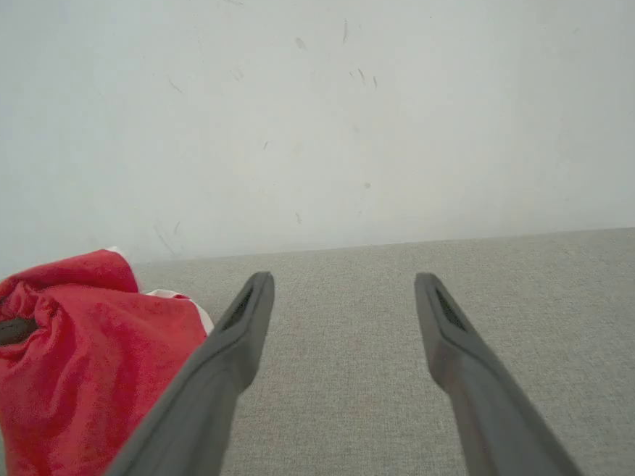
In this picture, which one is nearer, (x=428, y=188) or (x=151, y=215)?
(x=428, y=188)

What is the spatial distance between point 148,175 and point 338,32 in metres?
0.384

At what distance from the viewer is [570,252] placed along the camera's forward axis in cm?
37.5

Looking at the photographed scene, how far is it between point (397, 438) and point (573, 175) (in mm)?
501

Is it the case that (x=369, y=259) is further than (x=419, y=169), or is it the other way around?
(x=419, y=169)

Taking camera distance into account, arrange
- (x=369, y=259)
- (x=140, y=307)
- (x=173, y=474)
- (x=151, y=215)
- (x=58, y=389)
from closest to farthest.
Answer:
(x=173, y=474), (x=58, y=389), (x=140, y=307), (x=369, y=259), (x=151, y=215)

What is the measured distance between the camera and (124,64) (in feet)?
1.772

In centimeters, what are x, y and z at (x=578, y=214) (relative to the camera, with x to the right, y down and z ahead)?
(41.6, -3.7, 53.7)

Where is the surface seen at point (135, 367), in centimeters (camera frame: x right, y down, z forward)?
(-10.9, 7.8, 22.3)

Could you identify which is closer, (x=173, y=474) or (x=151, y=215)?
(x=173, y=474)

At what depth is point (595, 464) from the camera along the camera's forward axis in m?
0.177

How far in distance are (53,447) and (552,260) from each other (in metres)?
0.428

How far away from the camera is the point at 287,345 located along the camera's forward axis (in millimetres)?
300

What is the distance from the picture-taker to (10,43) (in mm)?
554

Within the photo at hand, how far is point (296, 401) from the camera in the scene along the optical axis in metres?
0.248

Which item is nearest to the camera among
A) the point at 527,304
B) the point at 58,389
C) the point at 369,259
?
the point at 58,389

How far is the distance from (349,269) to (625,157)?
1.487 feet

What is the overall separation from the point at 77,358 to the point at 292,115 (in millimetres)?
425

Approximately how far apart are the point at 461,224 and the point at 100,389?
52.6 centimetres

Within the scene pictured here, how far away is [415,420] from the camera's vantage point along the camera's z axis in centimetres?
22.0

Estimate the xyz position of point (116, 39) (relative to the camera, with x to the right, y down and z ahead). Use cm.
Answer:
(-28.6, -28.4, 52.5)

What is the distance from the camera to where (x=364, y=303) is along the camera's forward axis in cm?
33.5

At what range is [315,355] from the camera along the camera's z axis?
0.929ft
